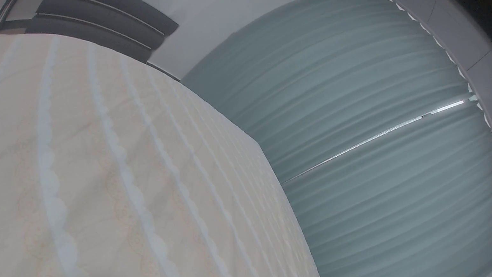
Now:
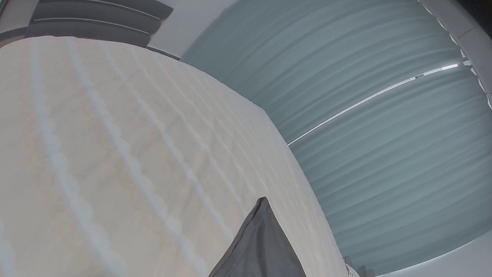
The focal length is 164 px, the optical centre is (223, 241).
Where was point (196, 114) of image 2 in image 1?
[89, 131]
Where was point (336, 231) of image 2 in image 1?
out of view
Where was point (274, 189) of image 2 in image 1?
[246, 272]
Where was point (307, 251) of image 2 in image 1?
out of view
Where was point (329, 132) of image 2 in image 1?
[328, 173]
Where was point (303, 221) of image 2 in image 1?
out of view
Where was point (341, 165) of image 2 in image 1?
[339, 210]
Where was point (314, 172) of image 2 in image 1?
[308, 217]
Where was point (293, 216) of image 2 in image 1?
out of view
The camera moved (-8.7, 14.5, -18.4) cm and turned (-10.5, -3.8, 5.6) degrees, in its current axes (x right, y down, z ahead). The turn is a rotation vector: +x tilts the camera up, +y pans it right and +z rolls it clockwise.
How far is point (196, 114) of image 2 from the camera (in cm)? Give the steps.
Same point in image 1: (89, 131)
Lens distortion: too large to triangulate
Depth by eye ≈ 29.5 cm
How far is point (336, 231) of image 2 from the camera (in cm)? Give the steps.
Same point in image 1: out of view, so can't triangulate
Depth by eye ≈ 147.4 cm
